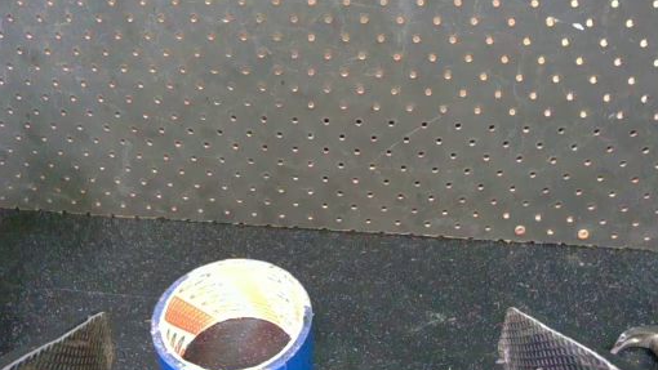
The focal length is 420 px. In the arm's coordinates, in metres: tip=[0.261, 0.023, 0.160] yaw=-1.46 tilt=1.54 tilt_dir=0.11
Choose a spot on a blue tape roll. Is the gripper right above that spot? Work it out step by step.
Blue tape roll: pixel (234, 331)
Where the gripper would land: below the picture
Error right in the picture ≈ -0.053 m
Error up in the picture ≈ 0.129 m
Picture right, in the arm's axes = (cos(yaw), sin(yaw)) = (cos(-1.46), sin(-1.46)) = (0.111, -0.994)
Picture up, in the arm's axes = (-sin(yaw), cos(yaw)) = (0.994, 0.111)
Move = error right * picture right + error up * picture up = -0.053 * (0.111, -0.994) + 0.129 * (0.994, 0.111) = (0.122, 0.067) m
Target = tip + move = (0.261, 0.023) + (0.122, 0.067) = (0.383, 0.090) m
Length of the move = sqrt(0.122^2 + 0.067^2) = 0.139 m
Lined up (within 0.02 m)? 0.139 >= 0.02, so no
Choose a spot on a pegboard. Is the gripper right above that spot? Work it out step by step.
Pegboard: pixel (413, 105)
Where the gripper would land: below the picture
Error right in the picture ≈ 0.076 m
Error up in the picture ≈ 0.241 m
Picture right, in the arm's axes = (cos(yaw), sin(yaw)) = (cos(-1.46), sin(-1.46)) = (0.111, -0.994)
Picture up, in the arm's axes = (-sin(yaw), cos(yaw)) = (0.994, 0.111)
Move = error right * picture right + error up * picture up = 0.076 * (0.111, -0.994) + 0.241 * (0.994, 0.111) = (0.248, -0.049) m
Target = tip + move = (0.261, 0.023) + (0.248, -0.049) = (0.509, -0.026) m
Length of the move = sqrt(0.248^2 + (-0.049)^2) = 0.253 m
Lined up (within 0.02 m)? 0.253 >= 0.02, so no
